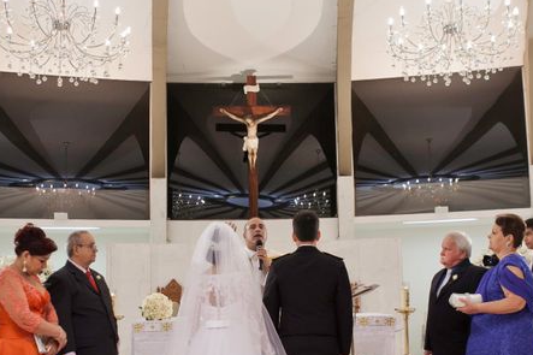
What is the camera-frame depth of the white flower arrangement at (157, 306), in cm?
629.3
